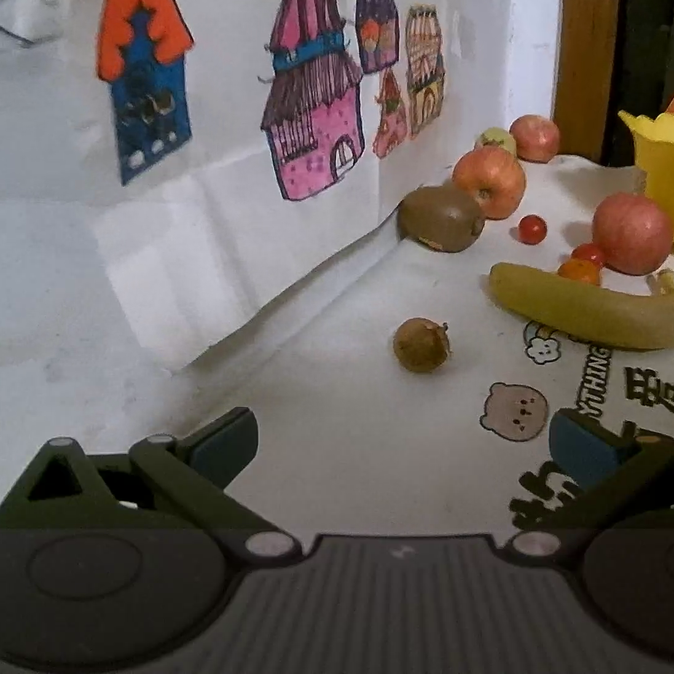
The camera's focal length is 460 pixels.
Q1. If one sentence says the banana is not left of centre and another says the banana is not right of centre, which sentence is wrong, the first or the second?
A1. the second

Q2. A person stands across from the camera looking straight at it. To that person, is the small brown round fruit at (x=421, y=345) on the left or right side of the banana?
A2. right

